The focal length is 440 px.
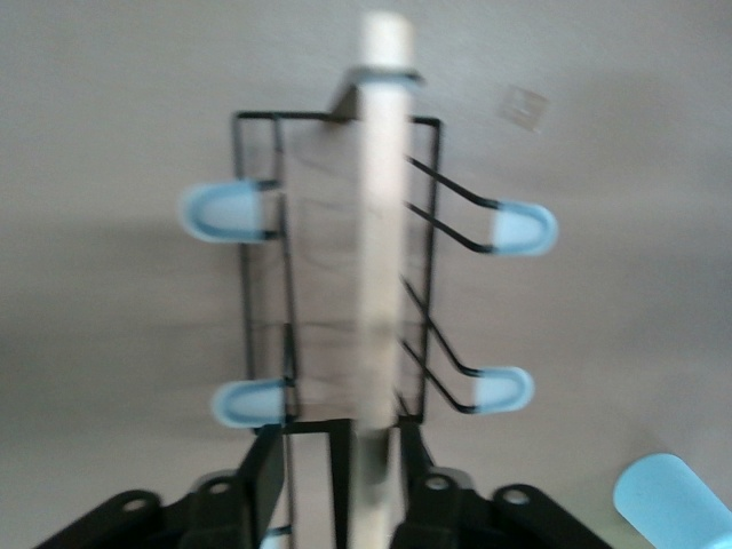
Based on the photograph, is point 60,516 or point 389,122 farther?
point 60,516

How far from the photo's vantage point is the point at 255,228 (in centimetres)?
15.2

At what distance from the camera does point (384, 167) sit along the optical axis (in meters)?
0.13

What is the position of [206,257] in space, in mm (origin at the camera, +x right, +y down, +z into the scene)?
(-111, -15, 301)

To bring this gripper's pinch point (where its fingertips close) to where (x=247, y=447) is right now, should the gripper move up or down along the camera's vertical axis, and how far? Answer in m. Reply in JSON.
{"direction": "down", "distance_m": 0.070}

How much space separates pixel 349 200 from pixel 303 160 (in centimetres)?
4.0

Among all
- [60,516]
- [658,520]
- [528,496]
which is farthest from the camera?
[658,520]

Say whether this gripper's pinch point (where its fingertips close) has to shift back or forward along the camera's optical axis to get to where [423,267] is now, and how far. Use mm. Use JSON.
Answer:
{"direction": "forward", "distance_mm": 159}

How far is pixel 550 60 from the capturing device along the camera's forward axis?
0.964 feet

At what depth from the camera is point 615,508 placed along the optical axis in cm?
41.6

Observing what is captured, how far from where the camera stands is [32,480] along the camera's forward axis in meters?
0.33

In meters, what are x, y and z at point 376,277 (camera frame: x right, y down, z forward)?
(0.002, -0.001, 0.139)

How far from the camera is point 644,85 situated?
1.006 ft

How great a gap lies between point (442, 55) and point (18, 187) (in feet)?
0.92

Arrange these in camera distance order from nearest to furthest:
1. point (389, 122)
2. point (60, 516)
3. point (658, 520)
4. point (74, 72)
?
point (389, 122)
point (74, 72)
point (60, 516)
point (658, 520)

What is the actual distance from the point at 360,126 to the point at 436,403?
22.0 cm

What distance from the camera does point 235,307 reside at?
12.32 inches

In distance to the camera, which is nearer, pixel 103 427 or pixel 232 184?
pixel 232 184

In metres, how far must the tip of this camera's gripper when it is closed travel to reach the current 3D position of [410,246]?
0.18

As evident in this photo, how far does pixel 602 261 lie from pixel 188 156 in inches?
12.15

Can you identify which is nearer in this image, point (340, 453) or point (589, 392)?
point (340, 453)

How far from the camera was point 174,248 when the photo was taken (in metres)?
0.30

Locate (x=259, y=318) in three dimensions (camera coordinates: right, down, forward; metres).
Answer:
(-0.078, 0.028, 0.315)

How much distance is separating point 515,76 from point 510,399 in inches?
8.73

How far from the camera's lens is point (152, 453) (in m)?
0.34

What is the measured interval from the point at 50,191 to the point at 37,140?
3.1 centimetres

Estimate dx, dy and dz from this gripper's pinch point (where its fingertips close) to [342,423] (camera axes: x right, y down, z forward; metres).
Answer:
(-0.011, 0.049, 0.178)
